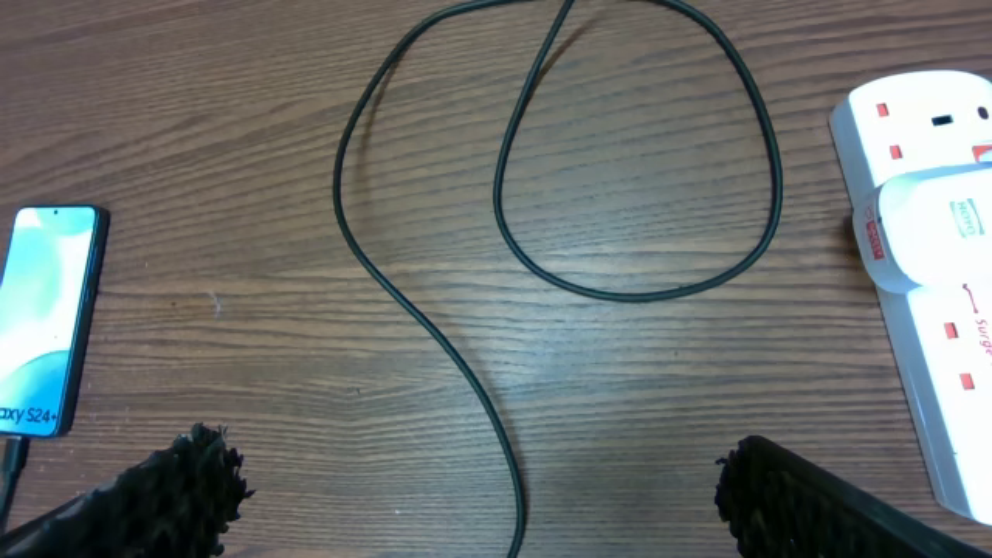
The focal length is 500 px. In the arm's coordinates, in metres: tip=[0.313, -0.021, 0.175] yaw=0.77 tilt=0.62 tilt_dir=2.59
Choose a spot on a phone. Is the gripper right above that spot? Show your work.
Phone: pixel (53, 264)
Spot straight below the gripper: (552, 398)
Gap right in the image ≈ -0.344 m
Gap up in the image ≈ 0.083 m
Image right, in the arm's axes = (cos(yaw), sin(yaw)) = (cos(0.77), sin(0.77)) = (0.718, 0.696)
Image up, in the arm's axes = (-sin(yaw), cos(yaw)) = (-0.696, 0.718)
Move = gap right × image right + gap up × image up = -0.344 × (0.718, 0.696) + 0.083 × (-0.696, 0.718) = (-0.305, -0.180) m
Target = tip + move = (0.313, -0.021) + (-0.305, -0.180) = (0.008, -0.201) m
Length of the move = √((-0.305)² + (-0.180)²) = 0.354 m
Lined up (within 0.02 m)? 0.354 ≥ 0.02, so no
